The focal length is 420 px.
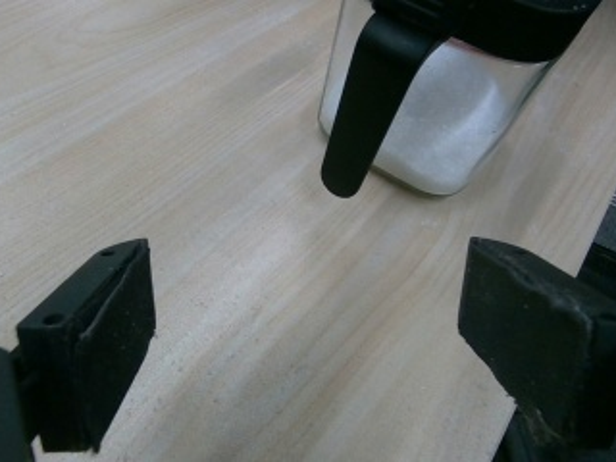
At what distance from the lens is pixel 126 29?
0.706ft

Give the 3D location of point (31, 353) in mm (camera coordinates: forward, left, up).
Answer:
(59, 42, -18)

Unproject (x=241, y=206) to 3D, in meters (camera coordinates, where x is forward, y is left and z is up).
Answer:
(0.164, 0.027, 0.010)

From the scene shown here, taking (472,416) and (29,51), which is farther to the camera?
(29,51)

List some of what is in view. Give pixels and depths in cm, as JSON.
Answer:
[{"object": "black lid", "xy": [368, 106], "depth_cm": 12.6}, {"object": "jar", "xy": [443, 116], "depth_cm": 14.7}]

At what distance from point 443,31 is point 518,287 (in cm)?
7.2

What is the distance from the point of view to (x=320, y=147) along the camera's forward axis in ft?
0.624

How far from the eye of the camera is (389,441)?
12.6 centimetres

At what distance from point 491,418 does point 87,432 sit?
4.72 inches

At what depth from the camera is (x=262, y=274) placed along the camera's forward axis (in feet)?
0.491

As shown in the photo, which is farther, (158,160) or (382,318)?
(158,160)

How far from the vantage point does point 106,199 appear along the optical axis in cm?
15.5

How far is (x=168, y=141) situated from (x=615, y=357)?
0.163m

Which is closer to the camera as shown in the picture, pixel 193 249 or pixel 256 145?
pixel 193 249

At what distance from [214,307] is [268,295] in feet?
0.063

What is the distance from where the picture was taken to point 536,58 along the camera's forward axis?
4.84 inches

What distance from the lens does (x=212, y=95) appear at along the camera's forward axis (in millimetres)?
195

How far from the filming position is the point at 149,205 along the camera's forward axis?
157 millimetres
